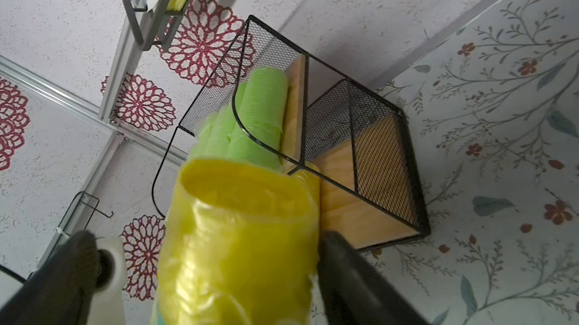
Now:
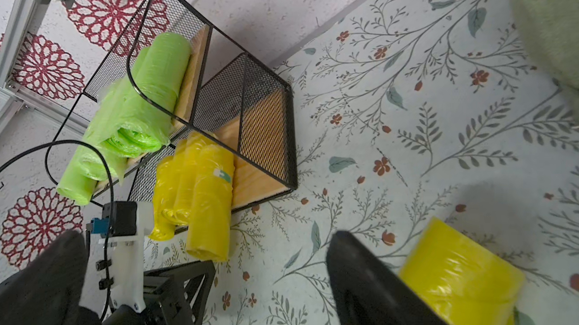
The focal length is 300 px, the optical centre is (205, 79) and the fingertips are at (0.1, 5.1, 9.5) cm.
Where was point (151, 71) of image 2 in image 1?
[253, 110]
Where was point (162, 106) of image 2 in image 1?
[269, 145]
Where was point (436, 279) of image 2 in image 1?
out of view
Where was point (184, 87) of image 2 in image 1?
[287, 123]
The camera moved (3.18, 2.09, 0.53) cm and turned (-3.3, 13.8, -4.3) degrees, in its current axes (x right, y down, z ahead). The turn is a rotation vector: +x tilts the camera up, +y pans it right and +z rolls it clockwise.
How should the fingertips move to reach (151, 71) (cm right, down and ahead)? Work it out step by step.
In image 1: (253, 110)
Lens distortion: small
With the camera's turn undone = (253, 110) rotated by (3.3, -13.8, 4.3) degrees = (179, 93)
Disparity in x = 179 - 151 = 28 px
Pixels from centre = 179 - 205 = -26 px
Depth = (focal length * move right - pixels from centre * move ahead) / disparity = (300 * 3.18 - (-26) * 0.53) / 28 = (954 - (-13.78)) / 28 = 967.78 / 28 = 34.6 cm
Right of the camera = (x - centre x) * depth / focal length = (151 - 205) * 34.6 / 300 = -6.2 cm
Down from the camera = (y - centre y) * depth / focal length = (71 - 79) * 34.6 / 300 = -0.9 cm
From the fingertips = (right, down, depth) - fingertips = (-6.2, -0.9, 34.6) - (0.1, 5.1, 9.5) = (-6.3, -6.0, 25.1) cm
Between the fingers? no
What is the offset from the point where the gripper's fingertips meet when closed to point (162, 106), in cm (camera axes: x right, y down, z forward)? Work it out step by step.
In image 1: (269, 145)
Lens distortion: small
With the camera's turn undone = (269, 145) rotated by (3.3, -13.8, 4.3) degrees = (191, 128)
Disparity in x = 191 - 162 = 29 px
Pixels from centre = 191 - 205 = -14 px
Depth = (focal length * move right - pixels from centre * move ahead) / disparity = (300 * 3.18 - (-14) * 0.53) / 29 = (954 - (-7.42)) / 29 = 961.42 / 29 = 33.2 cm
Right of the camera ≈ -4.7 cm
Down from the camera ≈ 2.8 cm
From the fingertips = (right, down, depth) - fingertips = (-4.7, 2.8, 33.2) - (0.1, 5.1, 9.5) = (-4.8, -2.3, 23.7) cm
Between the fingers? no
